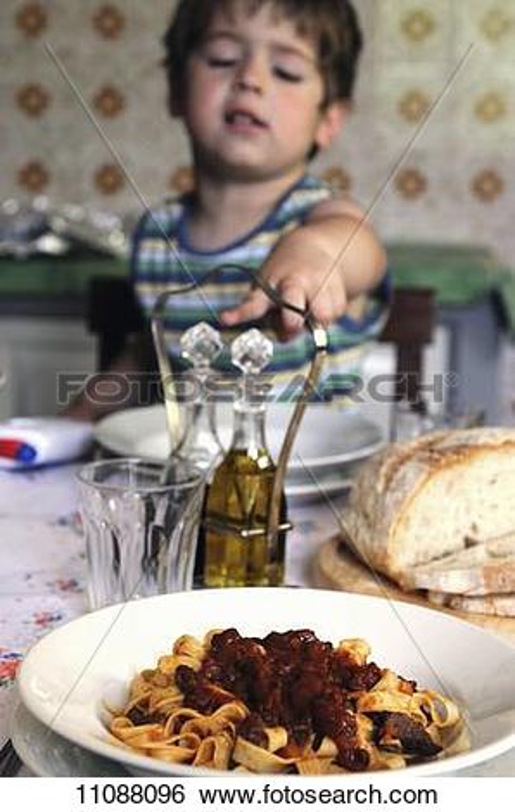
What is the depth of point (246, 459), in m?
0.76
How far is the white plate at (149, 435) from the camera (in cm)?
109.6
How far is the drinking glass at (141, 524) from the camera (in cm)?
72.7
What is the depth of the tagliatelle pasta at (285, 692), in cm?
52.1
